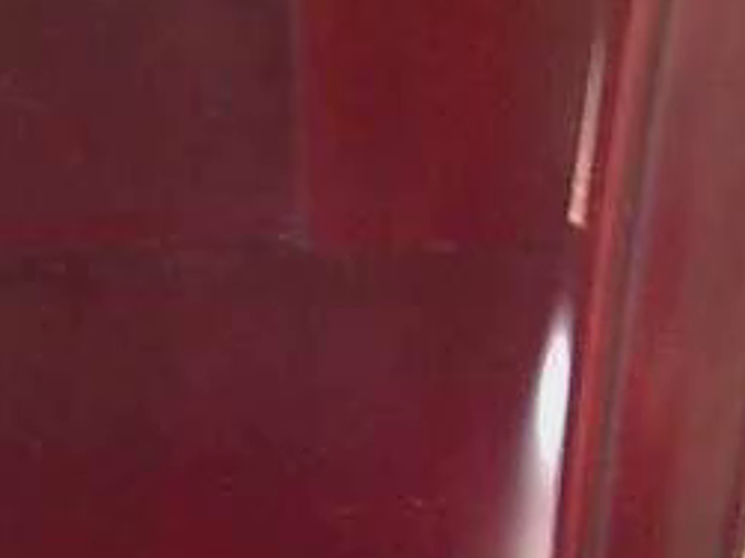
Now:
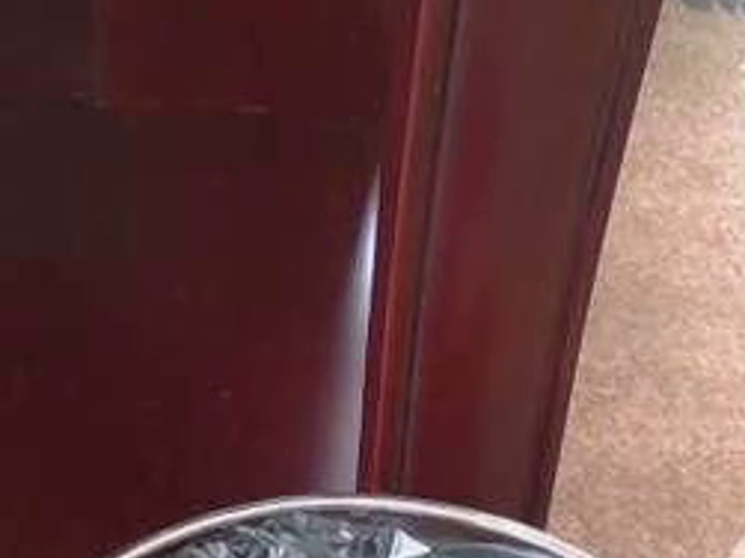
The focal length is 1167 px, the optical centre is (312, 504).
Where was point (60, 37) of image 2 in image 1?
[268, 186]
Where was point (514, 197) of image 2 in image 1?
[701, 308]
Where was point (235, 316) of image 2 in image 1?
[426, 433]
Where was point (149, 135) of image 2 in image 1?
[345, 271]
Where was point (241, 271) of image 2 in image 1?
[431, 393]
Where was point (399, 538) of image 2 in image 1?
out of view
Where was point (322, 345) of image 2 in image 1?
[508, 460]
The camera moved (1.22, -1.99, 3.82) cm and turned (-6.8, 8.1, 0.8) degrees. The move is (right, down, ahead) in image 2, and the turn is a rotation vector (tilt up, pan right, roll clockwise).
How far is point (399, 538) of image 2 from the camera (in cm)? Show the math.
Same point in image 1: out of view, so can't triangulate
Depth by eye ~ 33.7 cm
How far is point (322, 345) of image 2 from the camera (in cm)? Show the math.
Same point in image 1: (508, 460)
Lens distortion: small
With the camera's turn undone = (508, 460) rotated by (6.8, -8.1, -0.8) degrees = (341, 320)
Parallax in y = 320 - 345 = -25 px
Pixels from centre = 320 - 504 = -184 px
Depth = (focal length * move down - pixels from centre * move ahead) / parallax = (1167 * (-1.99) - (-184) * 3.82) / (-25) = (-2322.33 - (-702.88)) / (-25) = -1619.45 / (-25) = 64.8 cm
